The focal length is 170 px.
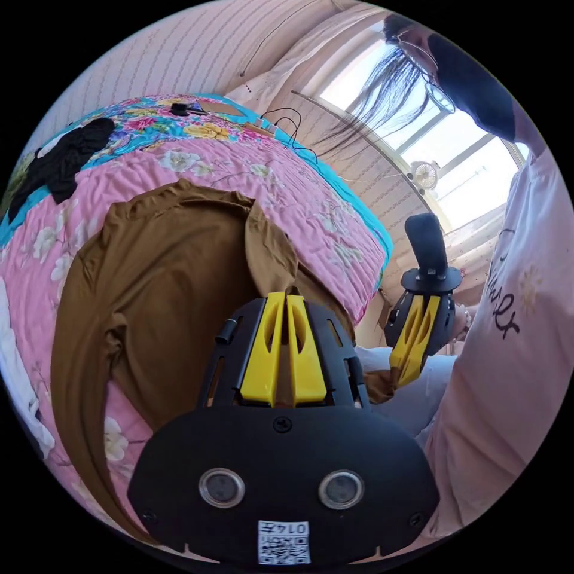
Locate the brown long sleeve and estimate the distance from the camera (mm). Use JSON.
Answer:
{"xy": [173, 269], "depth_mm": 250}

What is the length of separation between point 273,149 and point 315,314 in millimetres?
875

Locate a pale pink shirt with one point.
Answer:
(515,335)

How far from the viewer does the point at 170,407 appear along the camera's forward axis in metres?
0.171

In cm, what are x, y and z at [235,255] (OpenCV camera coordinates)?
(-10.4, -7.3, 31.7)

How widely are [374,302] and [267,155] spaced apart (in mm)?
1598

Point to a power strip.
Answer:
(262, 130)

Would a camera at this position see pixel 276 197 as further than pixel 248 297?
Yes

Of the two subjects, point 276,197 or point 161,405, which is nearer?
point 161,405

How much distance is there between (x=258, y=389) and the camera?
0.062 meters

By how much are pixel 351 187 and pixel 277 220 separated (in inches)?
51.35

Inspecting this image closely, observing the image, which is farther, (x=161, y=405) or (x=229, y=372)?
(x=161, y=405)

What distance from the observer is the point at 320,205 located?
23.59 inches

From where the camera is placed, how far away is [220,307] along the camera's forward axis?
26.9 cm

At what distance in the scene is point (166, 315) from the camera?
0.221m

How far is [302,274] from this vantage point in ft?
1.289

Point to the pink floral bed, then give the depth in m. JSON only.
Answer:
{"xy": [311, 197], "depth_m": 0.592}

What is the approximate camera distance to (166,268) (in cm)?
24.5

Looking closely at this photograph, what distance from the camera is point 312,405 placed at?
6.0cm

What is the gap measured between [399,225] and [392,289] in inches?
27.02

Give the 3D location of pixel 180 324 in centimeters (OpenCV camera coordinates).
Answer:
(-16.6, 4.9, 22.8)
